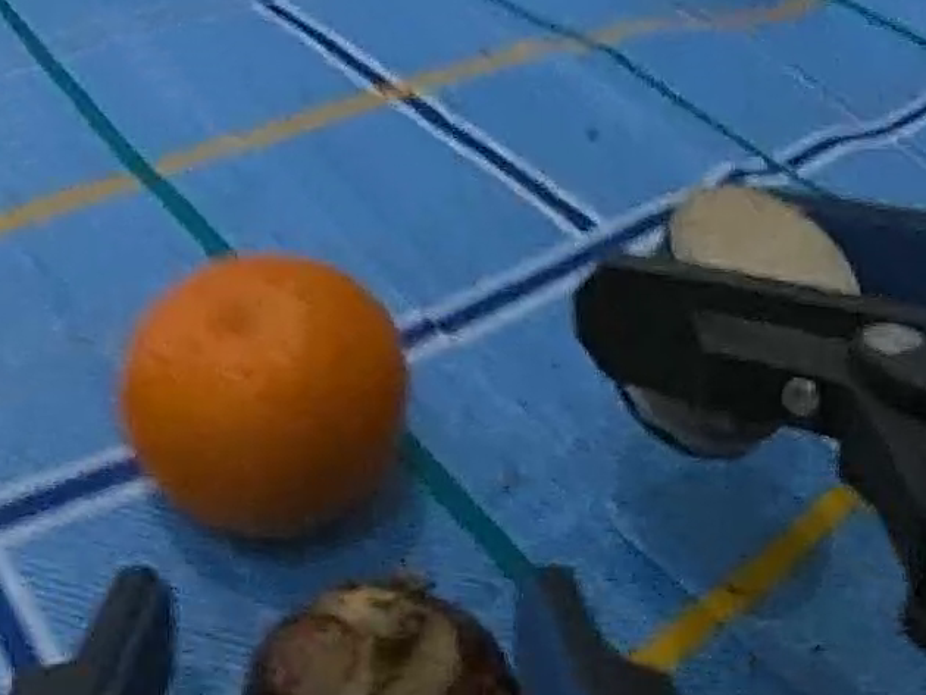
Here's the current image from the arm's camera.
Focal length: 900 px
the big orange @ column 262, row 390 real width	0.044 metres
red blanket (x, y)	can't see any red blanket
